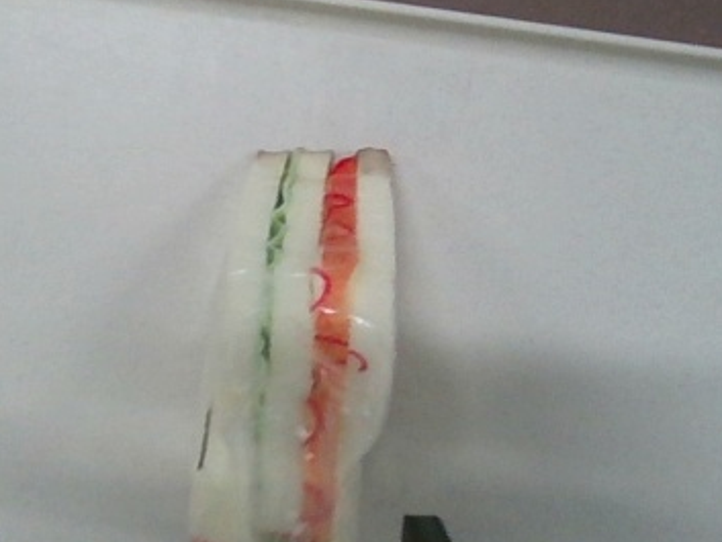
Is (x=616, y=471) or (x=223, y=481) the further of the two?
(x=616, y=471)

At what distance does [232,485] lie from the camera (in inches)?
7.82

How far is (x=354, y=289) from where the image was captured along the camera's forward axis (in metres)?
0.214

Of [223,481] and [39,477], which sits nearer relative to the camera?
[223,481]

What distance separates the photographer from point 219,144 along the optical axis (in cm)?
27.3

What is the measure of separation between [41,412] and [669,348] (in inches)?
8.87

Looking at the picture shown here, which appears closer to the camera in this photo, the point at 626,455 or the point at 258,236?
the point at 258,236

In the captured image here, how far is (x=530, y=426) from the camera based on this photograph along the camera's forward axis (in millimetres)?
291

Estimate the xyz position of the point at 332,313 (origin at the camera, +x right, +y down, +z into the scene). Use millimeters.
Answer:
(-8, 11, 207)

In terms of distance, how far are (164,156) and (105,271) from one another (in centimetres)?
4.6

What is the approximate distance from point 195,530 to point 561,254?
0.157 m

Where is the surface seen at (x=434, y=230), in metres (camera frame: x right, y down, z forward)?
(0.025, -0.014, 0.281)

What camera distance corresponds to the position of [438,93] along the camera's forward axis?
0.276m

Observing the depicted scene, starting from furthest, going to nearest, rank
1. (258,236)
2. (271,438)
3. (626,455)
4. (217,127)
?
1. (626,455)
2. (217,127)
3. (258,236)
4. (271,438)

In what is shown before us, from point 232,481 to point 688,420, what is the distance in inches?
6.89

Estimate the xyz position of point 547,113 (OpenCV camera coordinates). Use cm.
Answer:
(6.2, -5.3, 27.9)

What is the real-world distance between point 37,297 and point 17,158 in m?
0.050

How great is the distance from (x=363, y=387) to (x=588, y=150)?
0.129 metres

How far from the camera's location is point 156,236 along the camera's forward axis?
0.903ft

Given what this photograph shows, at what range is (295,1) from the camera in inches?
10.57

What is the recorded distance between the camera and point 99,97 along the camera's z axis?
269mm

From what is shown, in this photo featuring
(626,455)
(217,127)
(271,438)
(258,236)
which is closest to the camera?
(271,438)

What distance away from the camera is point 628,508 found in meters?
0.296
